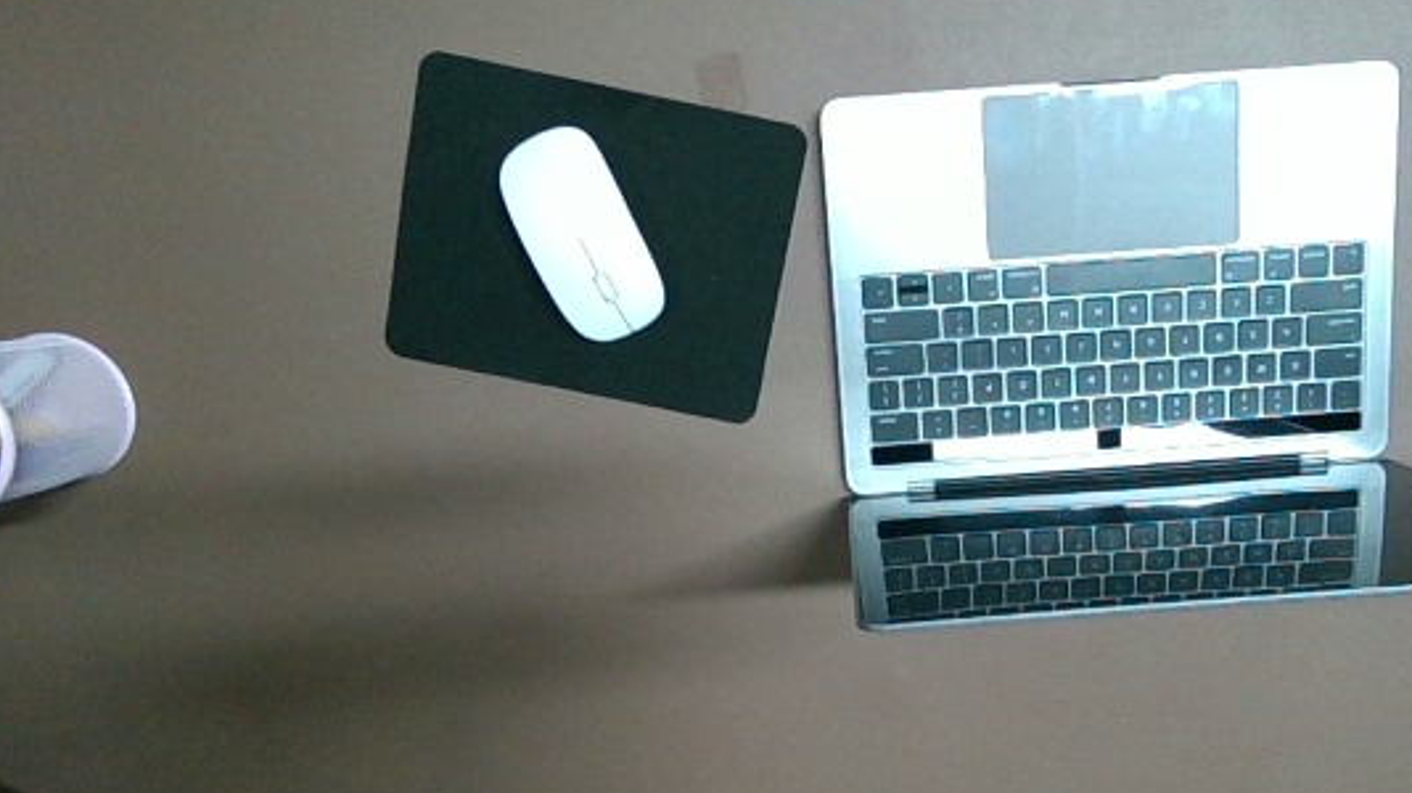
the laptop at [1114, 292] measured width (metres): 0.301
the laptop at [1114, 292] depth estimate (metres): 0.550
